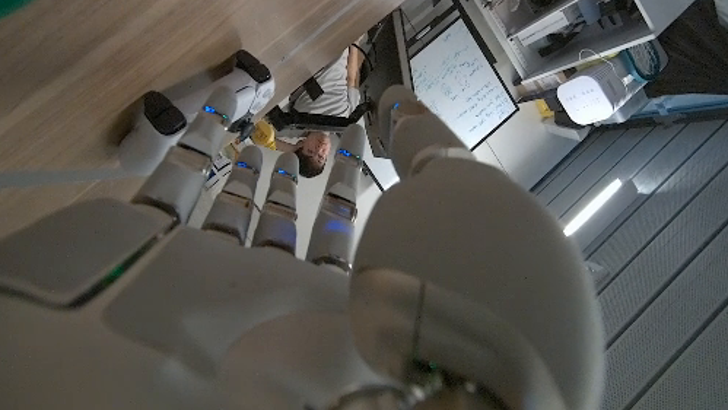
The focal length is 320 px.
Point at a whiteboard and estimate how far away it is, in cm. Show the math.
Pixel: (460, 91)
Edges: (428, 43), (497, 126)
Span in pixels = sqrt((497 - 428)**2 + (126 - 43)**2) = 108 px
Real span ~ 74.4 cm
Depth = focal length * real span / span in pixels = 320 * 74.4 / 108 = 220.4 cm
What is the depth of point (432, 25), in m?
2.341
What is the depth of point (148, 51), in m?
0.210
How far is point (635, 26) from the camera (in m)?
1.788
